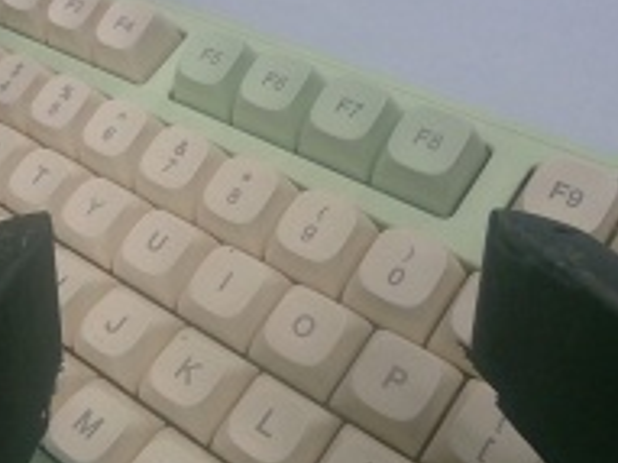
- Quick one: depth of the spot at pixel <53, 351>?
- 3.6 inches
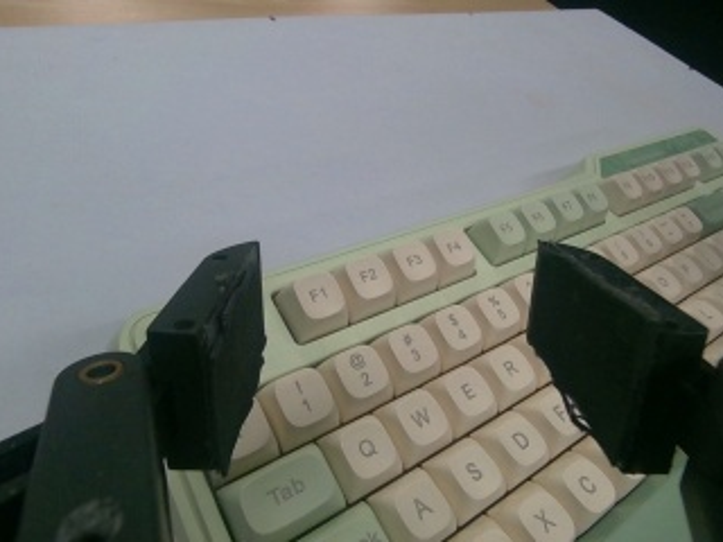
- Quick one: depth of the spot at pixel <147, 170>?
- 8.6 inches
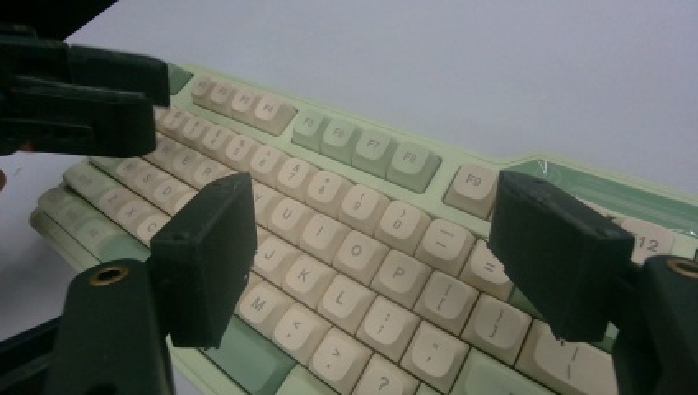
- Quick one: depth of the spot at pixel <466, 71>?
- 9.0 inches
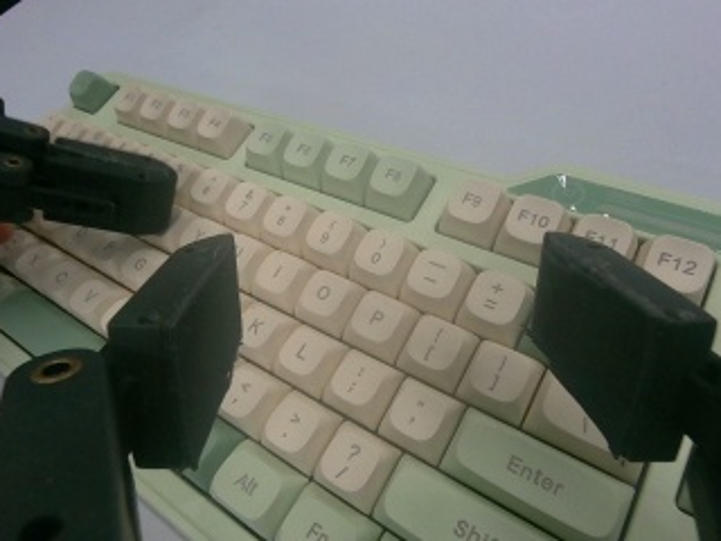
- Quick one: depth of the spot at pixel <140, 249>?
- 7.1 inches
